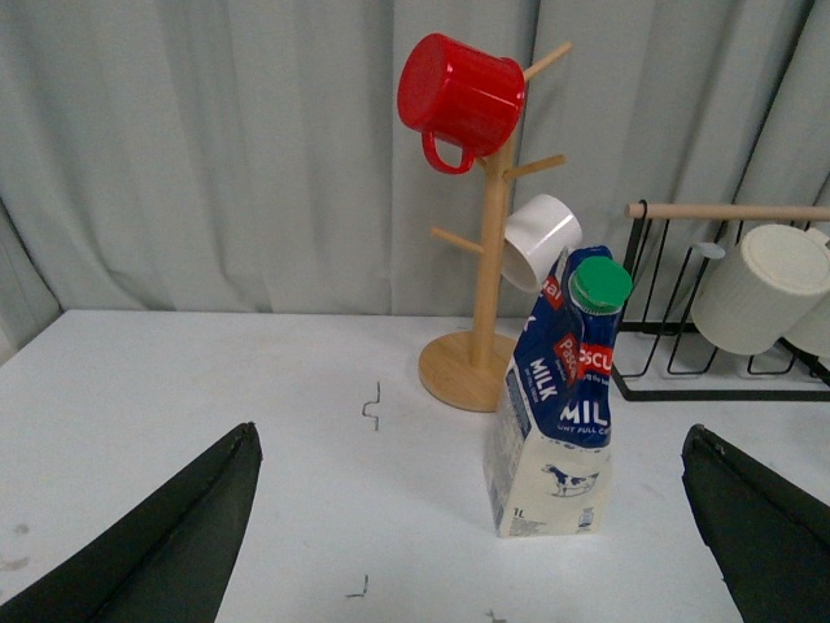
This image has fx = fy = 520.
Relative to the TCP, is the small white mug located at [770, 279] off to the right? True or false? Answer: True.
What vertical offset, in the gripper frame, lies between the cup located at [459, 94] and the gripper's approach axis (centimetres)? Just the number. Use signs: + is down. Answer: -2.7
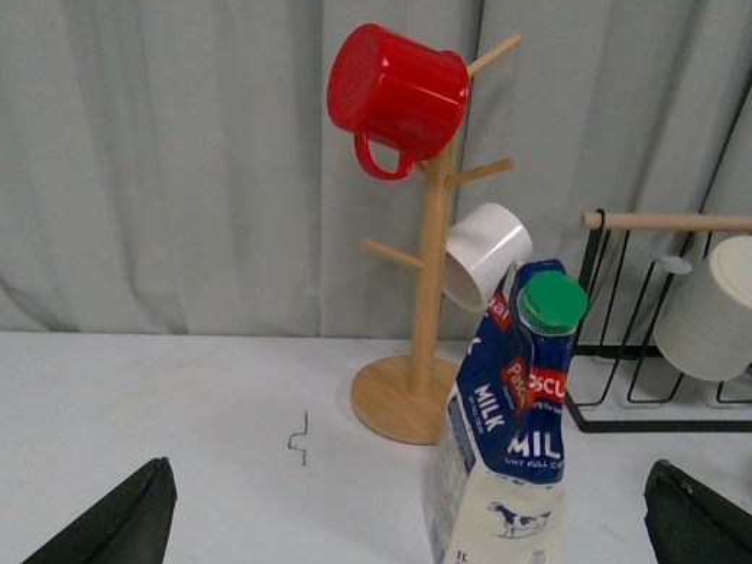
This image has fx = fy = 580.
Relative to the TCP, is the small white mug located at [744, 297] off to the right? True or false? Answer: True.
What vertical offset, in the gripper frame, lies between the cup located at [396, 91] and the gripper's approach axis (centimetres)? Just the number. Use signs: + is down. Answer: -2.7
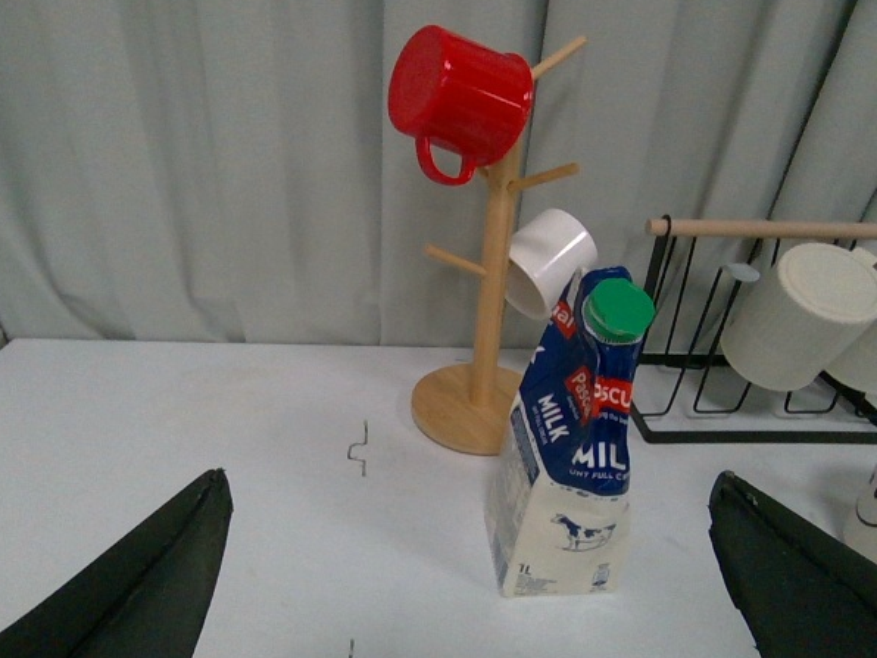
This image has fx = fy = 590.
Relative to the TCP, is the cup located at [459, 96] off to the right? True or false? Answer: True.
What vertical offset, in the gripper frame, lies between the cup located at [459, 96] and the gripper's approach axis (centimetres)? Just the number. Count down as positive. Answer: -2.7
